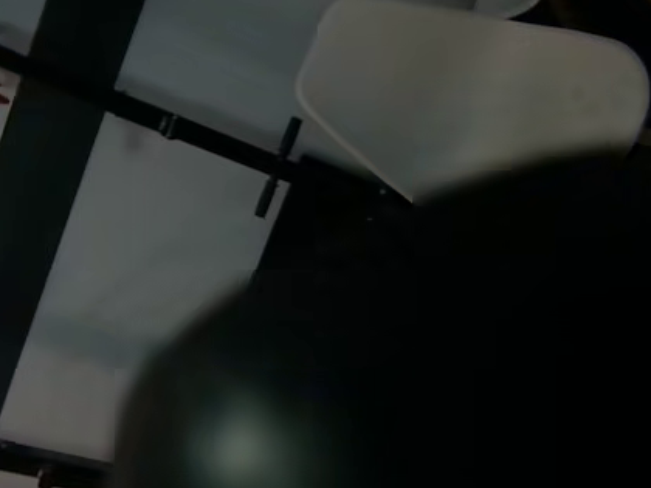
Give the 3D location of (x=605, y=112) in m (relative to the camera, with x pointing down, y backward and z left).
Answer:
(-0.191, -0.905, -0.404)

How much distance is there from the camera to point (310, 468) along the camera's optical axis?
160 millimetres

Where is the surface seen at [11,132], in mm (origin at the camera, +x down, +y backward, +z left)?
(-296, -1637, 835)

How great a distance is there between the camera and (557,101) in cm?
99.8

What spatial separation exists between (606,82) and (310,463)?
2.969 ft

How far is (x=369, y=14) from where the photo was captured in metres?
1.096

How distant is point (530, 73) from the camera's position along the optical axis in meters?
1.058

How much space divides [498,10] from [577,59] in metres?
0.307

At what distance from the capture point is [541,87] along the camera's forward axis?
1035 mm

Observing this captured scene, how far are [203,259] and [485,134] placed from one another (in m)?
1.001

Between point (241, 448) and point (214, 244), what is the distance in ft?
5.624

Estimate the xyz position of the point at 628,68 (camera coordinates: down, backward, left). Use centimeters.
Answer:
(-24.6, -87.9, -42.5)

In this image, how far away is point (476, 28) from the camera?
3.612 feet

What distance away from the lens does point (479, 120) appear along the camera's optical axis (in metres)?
1.150

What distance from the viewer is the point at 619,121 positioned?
2.884ft

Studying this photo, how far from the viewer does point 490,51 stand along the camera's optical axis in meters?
1.110
